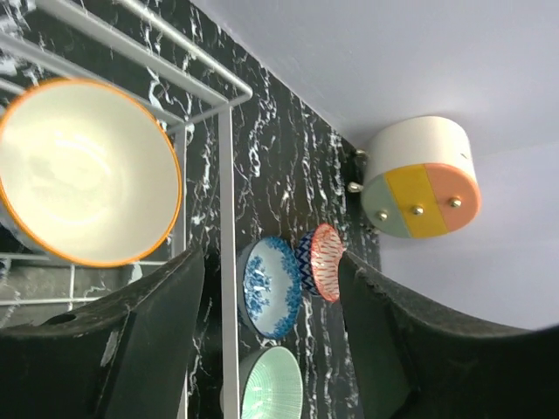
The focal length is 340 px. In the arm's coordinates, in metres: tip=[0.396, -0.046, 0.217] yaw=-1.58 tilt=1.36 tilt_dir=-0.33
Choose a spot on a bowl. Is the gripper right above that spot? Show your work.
Bowl: at (92, 185)
Spot straight below the gripper: (54, 282)
Gap right in the picture ≈ -0.026 m (measured in the arm's xy plane; from this camera angle, the point appears right of the landing spot)
Gap up in the picture ≈ 0.050 m
Picture right, in the arm's axes = (cos(yaw), sin(yaw)) = (cos(-1.58), sin(-1.58)) = (-0.009, -1.000)
Picture up, in the arm's axes = (-sin(yaw), cos(yaw)) = (1.000, -0.009)
Move = gap right × picture right + gap up × picture up = -0.026 × (-0.009, -1.000) + 0.050 × (1.000, -0.009) = (0.050, 0.026) m
Target = tip + move = (0.396, -0.046) + (0.050, 0.026) = (0.446, -0.020) m
Distance to move = √(0.050² + 0.026²) = 0.056 m
Lined up (within 0.02 m)? 0.056 ≥ 0.02, so no
